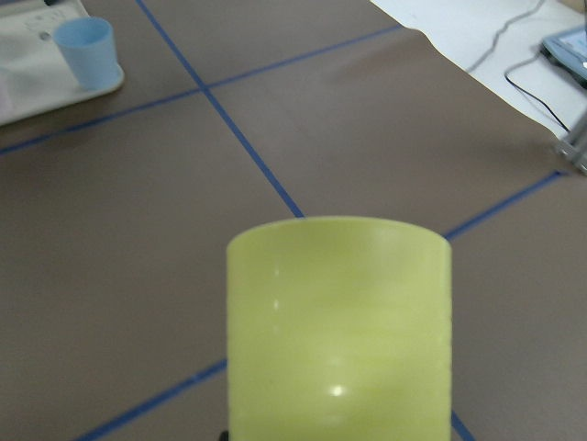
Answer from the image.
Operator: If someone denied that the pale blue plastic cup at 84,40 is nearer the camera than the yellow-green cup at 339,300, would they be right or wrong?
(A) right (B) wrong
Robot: A
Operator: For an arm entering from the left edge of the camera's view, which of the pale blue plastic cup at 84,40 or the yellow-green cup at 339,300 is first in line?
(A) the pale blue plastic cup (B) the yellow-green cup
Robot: A
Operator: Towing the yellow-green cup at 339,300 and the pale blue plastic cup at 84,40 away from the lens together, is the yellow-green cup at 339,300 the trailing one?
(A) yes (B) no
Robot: A
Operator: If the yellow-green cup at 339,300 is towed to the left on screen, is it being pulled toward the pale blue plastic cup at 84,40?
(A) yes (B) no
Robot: A
